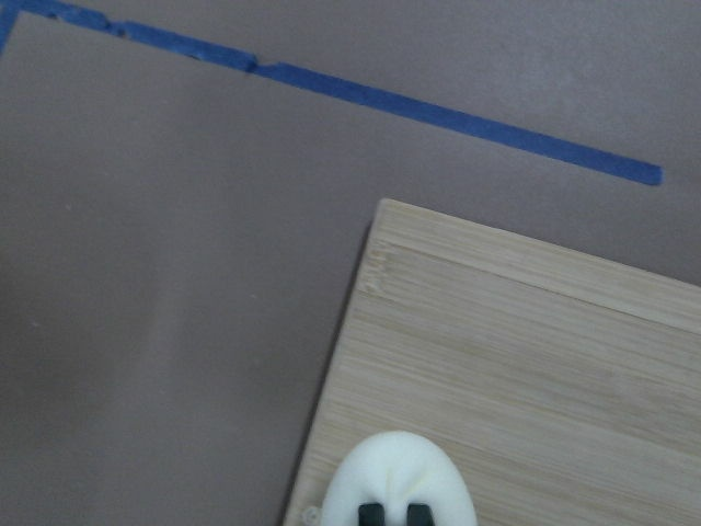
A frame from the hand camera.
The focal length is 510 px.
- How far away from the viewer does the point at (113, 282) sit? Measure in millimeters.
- 229 mm
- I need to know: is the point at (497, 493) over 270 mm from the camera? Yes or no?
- No
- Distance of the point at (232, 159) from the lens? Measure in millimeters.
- 237 mm
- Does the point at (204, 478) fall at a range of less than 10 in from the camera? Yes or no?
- Yes
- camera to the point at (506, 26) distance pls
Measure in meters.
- 0.244 m
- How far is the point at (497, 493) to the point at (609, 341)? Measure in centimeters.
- 7.4 cm
